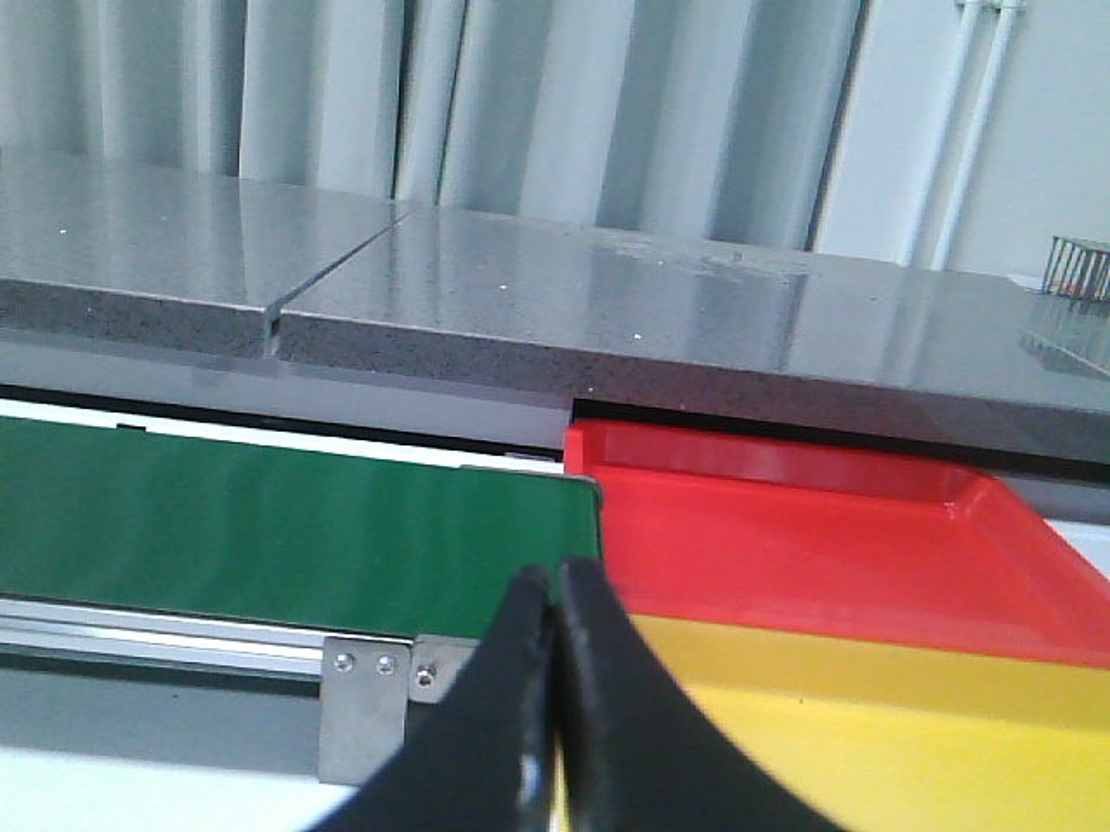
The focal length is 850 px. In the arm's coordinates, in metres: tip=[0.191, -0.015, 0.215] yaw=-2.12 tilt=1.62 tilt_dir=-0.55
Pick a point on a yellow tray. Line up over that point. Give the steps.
Yellow tray: pixel (902, 728)
Where the gripper would land: below the image
Offset right in the image ≈ 0.176 m
Offset up in the image ≈ 0.240 m
Image right, in the arm's axes = (cos(yaw), sin(yaw)) = (cos(-2.12), sin(-2.12)) = (-0.522, -0.853)
Image up, in the arm's axes = (-sin(yaw), cos(yaw)) = (0.853, -0.522)
Move = offset right × image right + offset up × image up = 0.176 × (-0.522, -0.853) + 0.240 × (0.853, -0.522) = (0.113, -0.275) m
New position = tip + move = (0.191, -0.015) + (0.113, -0.275) = (0.304, -0.290) m
Length of the move = √(0.113² + (-0.275)²) = 0.297 m
Lined up already (within 0.02 m)? 0.297 ≥ 0.02, so no
